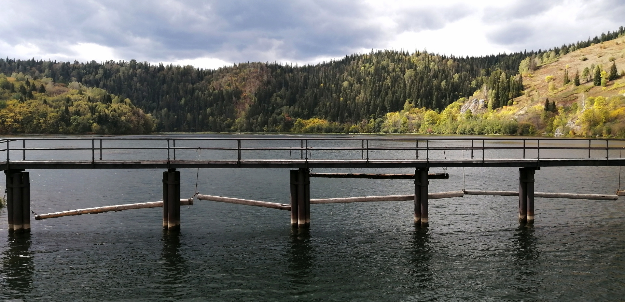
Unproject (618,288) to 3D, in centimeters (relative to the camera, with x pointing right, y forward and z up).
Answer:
(1320, 1923, -593)

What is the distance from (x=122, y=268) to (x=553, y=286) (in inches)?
791

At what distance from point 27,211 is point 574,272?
1198 inches

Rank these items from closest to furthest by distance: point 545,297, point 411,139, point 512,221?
point 545,297 → point 411,139 → point 512,221

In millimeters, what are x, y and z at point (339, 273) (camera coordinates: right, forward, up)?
(1285, 21562, -5904)

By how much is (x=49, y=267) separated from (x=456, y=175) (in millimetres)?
55371

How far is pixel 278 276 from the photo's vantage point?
21141 mm

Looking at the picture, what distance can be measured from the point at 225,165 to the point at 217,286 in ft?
26.8

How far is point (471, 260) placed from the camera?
2314 cm

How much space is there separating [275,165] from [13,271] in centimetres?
1394

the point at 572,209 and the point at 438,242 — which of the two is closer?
the point at 438,242

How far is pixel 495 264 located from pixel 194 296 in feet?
48.6

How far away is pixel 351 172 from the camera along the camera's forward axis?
6869cm

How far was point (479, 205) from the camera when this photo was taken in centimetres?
3819

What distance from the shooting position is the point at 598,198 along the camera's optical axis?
94.6 ft

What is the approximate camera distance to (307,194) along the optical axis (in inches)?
1072

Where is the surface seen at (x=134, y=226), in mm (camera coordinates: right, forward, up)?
(-12103, 30344, -5158)

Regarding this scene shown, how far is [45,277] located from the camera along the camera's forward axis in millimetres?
20672

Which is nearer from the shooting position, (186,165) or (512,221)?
(186,165)

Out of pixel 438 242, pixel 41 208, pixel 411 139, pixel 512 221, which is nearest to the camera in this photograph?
pixel 411 139

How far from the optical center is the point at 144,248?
2522 cm

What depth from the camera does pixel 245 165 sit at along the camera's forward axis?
1021 inches

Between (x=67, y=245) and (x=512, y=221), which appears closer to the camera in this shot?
(x=67, y=245)
